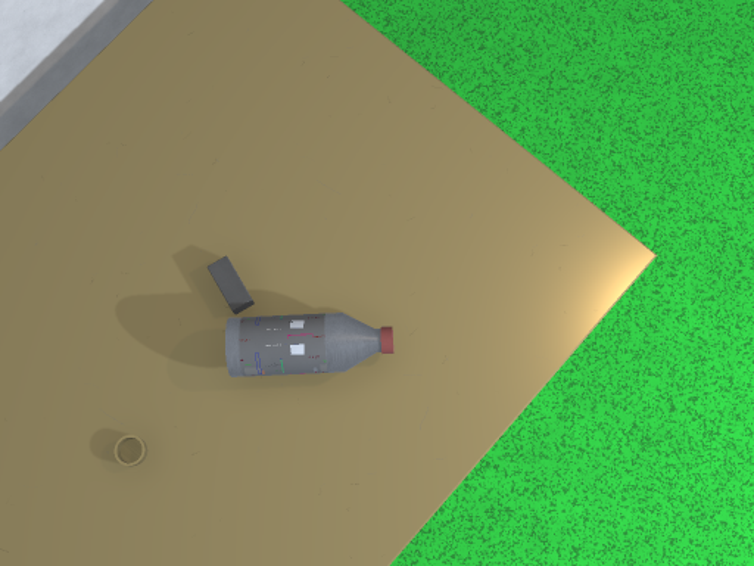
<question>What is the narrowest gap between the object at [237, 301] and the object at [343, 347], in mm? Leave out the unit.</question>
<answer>12</answer>
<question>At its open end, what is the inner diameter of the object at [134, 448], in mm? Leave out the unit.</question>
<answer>28</answer>
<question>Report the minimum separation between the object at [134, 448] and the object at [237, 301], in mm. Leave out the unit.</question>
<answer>172</answer>
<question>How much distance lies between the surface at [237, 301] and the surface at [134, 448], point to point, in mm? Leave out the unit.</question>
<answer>199</answer>
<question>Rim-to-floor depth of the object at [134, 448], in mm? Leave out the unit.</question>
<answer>12</answer>
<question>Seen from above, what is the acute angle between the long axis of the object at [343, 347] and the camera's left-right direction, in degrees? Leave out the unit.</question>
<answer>2</answer>
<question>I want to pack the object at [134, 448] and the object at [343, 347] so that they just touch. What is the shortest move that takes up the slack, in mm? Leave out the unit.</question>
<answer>121</answer>
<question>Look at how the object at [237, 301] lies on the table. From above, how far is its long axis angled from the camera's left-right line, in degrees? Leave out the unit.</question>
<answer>59</answer>
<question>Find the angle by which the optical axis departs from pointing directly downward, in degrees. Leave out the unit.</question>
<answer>14</answer>
